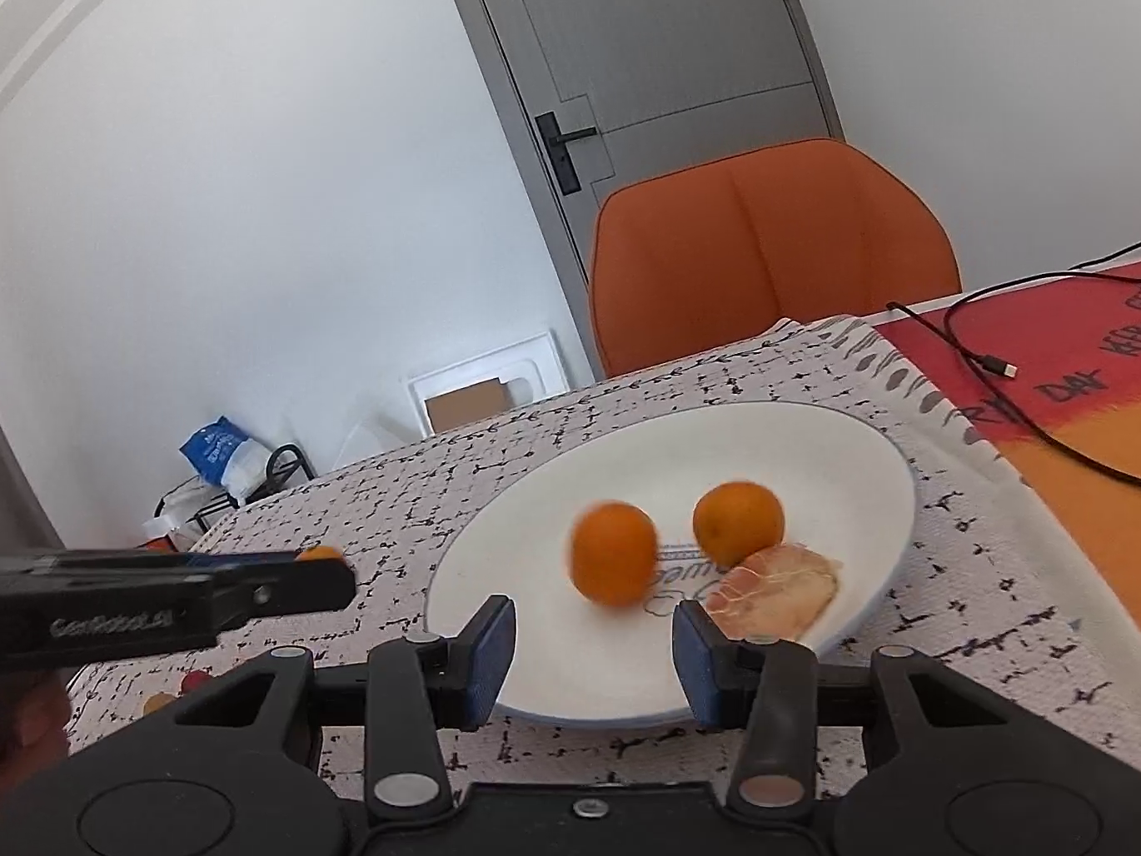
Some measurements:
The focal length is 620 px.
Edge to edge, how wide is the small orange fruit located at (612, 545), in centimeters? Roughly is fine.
around 4 cm
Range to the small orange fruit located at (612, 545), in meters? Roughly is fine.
around 0.25 m
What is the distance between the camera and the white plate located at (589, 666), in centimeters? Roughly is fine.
around 24 cm
